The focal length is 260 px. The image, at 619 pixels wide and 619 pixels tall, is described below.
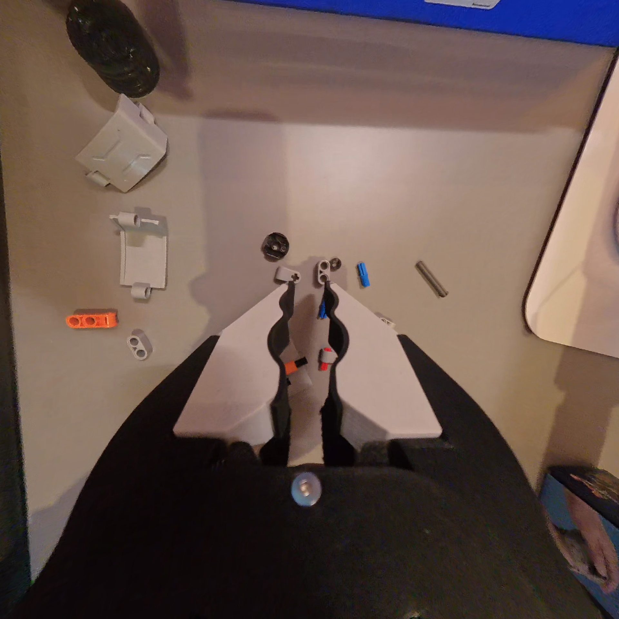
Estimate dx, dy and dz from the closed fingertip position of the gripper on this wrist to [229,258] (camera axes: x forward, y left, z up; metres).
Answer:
(0.009, 0.050, 0.017)

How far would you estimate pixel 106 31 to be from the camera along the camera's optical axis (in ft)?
0.397

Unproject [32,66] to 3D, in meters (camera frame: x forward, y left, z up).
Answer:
(0.130, 0.139, 0.122)

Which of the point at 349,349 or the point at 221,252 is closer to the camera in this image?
the point at 349,349

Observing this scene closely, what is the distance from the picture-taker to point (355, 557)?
4.1 cm

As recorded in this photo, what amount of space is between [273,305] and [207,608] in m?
0.085

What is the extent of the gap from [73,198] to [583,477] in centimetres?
42.3

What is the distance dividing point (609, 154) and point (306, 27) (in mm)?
222

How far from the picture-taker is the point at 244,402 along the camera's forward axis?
0.070 metres

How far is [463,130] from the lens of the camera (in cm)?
16.9

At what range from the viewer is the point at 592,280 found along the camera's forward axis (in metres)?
0.201

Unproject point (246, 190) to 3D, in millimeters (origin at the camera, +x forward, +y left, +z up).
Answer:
(156, 38, 72)

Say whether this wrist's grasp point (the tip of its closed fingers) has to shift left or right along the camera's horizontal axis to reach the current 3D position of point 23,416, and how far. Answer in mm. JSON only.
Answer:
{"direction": "left", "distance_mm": 175}

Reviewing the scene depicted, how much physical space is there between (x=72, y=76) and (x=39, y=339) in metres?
0.144

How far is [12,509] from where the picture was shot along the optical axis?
16.0 centimetres

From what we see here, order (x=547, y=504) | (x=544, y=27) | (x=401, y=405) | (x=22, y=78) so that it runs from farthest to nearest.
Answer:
(x=547, y=504)
(x=544, y=27)
(x=22, y=78)
(x=401, y=405)

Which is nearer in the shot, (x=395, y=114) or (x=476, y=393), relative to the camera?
(x=395, y=114)

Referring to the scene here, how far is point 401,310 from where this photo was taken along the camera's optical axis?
18.5cm

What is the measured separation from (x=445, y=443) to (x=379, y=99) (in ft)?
0.612

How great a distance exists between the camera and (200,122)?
0.479 ft

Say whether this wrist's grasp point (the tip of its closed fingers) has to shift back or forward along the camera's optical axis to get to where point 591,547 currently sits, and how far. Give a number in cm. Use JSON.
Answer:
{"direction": "forward", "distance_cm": 4.3}

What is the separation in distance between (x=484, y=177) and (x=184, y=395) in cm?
21.7

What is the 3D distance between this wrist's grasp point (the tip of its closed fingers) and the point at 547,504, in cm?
29.0

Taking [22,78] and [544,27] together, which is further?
[544,27]

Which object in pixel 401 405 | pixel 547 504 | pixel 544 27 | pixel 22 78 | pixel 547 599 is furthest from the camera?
pixel 547 504

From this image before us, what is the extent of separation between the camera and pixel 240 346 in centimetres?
8.8

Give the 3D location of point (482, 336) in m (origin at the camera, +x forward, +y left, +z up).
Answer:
(0.199, -0.133, -0.021)
